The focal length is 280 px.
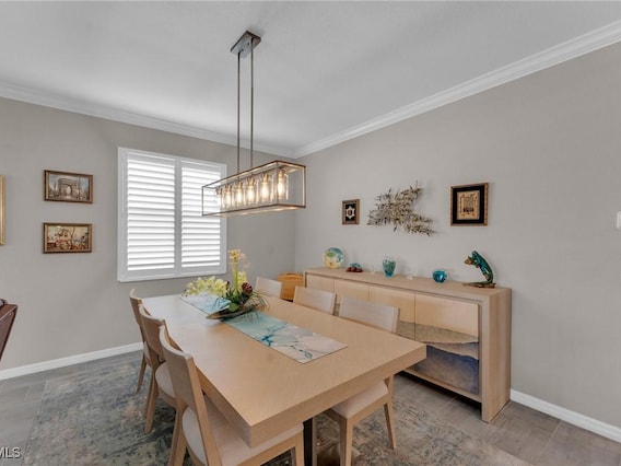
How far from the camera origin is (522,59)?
234 cm

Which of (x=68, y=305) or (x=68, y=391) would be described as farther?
(x=68, y=305)

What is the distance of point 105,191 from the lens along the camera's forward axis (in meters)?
3.05

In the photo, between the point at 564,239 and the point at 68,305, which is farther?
the point at 68,305

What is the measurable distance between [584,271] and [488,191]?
2.90ft

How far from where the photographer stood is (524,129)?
242 cm

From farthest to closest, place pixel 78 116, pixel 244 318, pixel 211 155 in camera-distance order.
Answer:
pixel 211 155 > pixel 78 116 > pixel 244 318

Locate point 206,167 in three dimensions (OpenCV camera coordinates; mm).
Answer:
(-1437, -890, 3771)

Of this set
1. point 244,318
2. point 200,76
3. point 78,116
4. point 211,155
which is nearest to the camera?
point 244,318

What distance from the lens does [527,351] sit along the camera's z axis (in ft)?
7.83

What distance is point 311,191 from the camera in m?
4.44

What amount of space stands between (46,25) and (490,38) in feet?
10.0

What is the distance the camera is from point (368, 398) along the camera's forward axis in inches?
64.0

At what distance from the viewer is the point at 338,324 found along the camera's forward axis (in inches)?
76.2

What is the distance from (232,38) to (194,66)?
0.50 m

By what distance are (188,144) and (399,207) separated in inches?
109

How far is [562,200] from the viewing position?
7.37ft

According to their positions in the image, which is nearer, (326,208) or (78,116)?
(78,116)

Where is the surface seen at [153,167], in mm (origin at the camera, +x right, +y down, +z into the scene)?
(-1946, -804, 3370)

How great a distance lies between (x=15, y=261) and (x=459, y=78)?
4.49 metres

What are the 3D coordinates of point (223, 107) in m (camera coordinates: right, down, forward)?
(-0.96, -1.38, 3.04)

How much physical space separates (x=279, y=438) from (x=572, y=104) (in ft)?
9.72

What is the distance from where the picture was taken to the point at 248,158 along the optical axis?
162 inches
